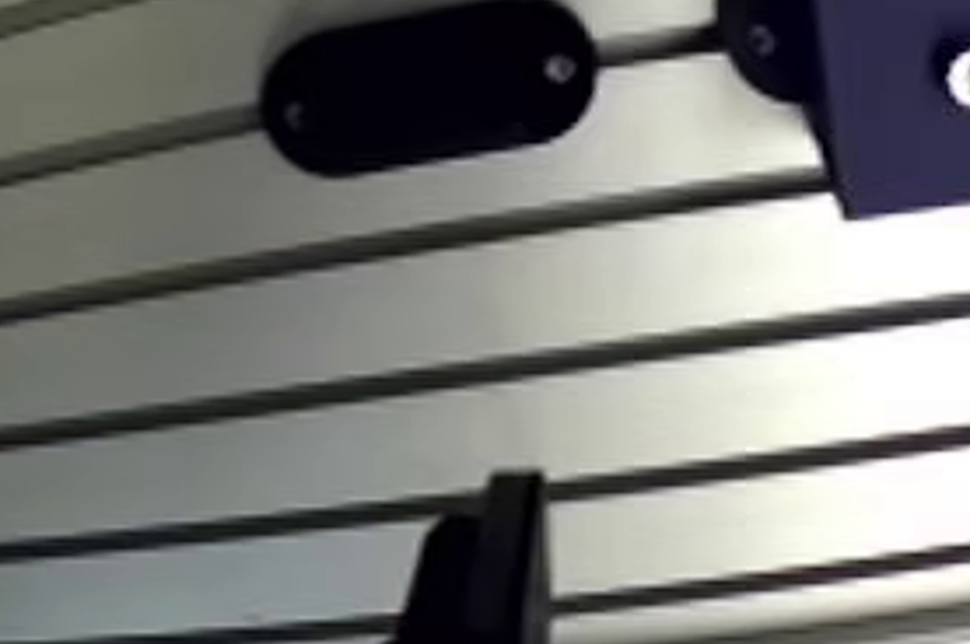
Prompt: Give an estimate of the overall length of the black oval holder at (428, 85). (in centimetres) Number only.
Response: 10.7

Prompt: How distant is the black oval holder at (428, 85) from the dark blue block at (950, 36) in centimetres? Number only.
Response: 15.4

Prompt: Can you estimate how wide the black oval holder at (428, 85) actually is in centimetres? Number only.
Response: 4.8

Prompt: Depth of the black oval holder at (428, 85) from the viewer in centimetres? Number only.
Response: 38.9

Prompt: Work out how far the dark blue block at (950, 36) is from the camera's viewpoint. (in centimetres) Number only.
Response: 32.4

